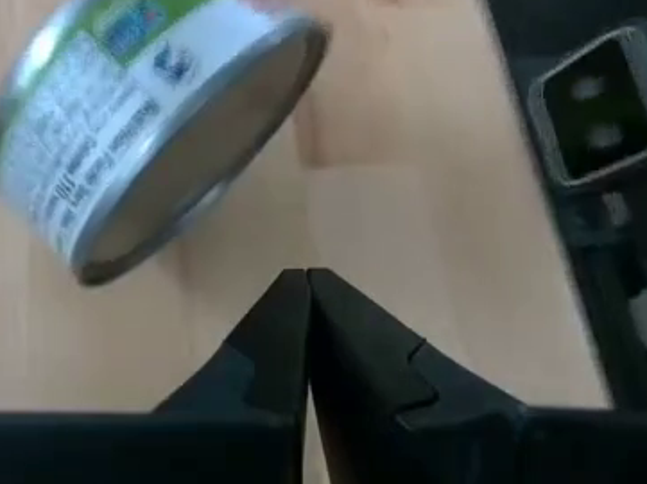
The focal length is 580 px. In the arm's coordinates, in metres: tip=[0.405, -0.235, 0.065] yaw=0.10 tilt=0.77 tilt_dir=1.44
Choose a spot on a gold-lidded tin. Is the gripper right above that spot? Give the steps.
Gold-lidded tin: at (160, 76)
Going straight down, the gripper lands at: (241, 351)
Offset right in the image ≈ -0.032 m
Offset up in the image ≈ 0.035 m
Image right, in the arm's axes = (cos(yaw), sin(yaw)) = (cos(0.10), sin(0.10)) = (0.995, 0.100)
Image up, in the arm's axes = (-sin(yaw), cos(yaw)) = (-0.100, 0.995)
Move = offset right · image right + offset up · image up = -0.032 · (0.995, 0.100) + 0.035 · (-0.100, 0.995) = (-0.035, 0.032) m
Goal = tip + move = (0.405, -0.235) + (-0.035, 0.032) = (0.370, -0.203) m
Length of the move = √((-0.035)² + 0.032²) = 0.047 m
Lined up (within 0.02 m)? 0.047 ≥ 0.02, so no
